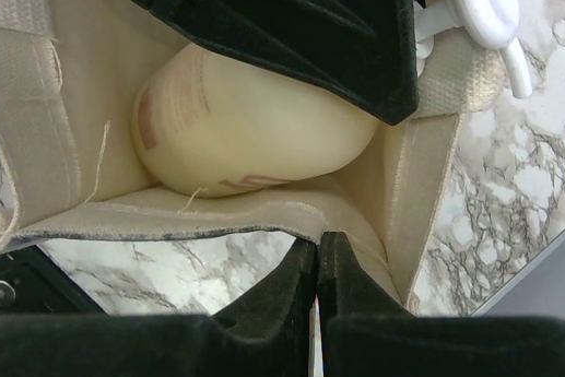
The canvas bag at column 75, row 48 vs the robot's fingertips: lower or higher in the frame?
higher
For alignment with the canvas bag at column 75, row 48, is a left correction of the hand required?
yes
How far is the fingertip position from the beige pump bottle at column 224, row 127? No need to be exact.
50 millimeters
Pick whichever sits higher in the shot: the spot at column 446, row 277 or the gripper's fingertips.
the gripper's fingertips
